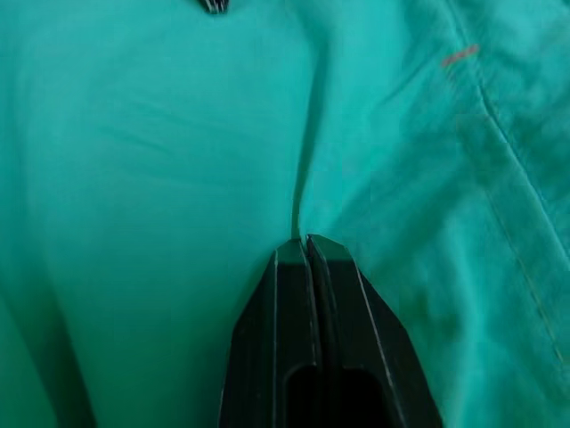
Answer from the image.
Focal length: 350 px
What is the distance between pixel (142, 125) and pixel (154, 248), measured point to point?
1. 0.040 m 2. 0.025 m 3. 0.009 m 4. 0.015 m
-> 1
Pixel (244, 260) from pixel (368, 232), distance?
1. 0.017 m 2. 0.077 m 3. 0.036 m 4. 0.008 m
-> 3
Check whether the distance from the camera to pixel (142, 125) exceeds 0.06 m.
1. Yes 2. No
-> 1
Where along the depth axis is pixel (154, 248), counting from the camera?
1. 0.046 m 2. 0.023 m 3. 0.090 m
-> 3
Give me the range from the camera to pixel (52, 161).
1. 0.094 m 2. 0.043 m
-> 1
